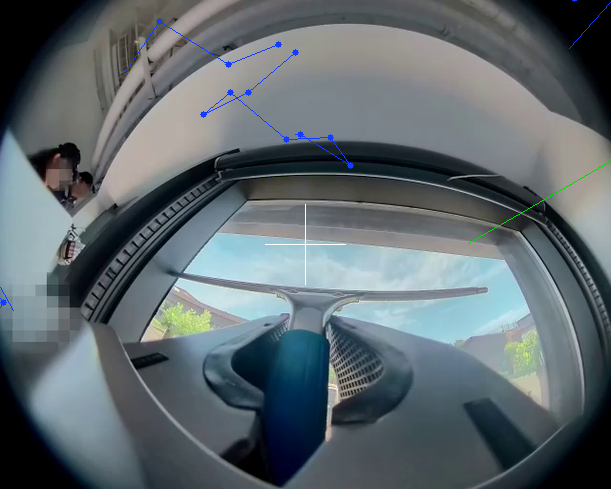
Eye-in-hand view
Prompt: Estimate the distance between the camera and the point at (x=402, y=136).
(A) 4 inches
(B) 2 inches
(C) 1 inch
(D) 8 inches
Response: D

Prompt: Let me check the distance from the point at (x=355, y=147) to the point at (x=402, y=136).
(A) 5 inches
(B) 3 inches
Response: A

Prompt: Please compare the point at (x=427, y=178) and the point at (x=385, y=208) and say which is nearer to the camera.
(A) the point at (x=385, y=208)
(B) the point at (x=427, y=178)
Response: B

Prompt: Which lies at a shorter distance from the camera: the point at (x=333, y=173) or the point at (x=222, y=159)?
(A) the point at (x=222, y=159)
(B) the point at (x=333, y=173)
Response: B

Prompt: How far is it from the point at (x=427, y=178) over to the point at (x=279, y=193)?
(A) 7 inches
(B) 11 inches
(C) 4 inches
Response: B

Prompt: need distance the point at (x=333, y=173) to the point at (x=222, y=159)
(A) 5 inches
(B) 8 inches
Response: B

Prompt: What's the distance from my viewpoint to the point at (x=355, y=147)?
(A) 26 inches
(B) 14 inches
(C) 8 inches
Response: C

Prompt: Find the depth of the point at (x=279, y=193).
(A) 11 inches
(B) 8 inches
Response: A

